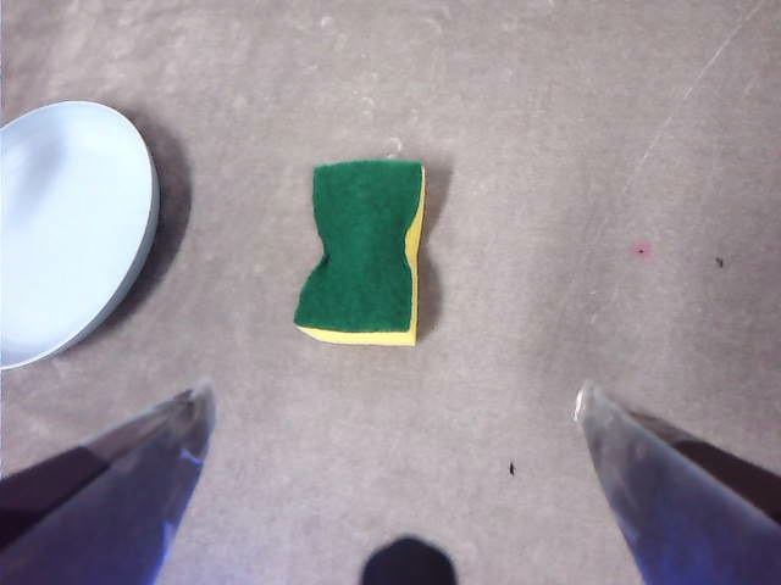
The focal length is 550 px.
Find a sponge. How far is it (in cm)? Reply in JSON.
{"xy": [363, 252], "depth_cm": 30.1}
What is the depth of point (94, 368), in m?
0.365
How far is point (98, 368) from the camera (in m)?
0.364
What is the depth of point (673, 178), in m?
0.301
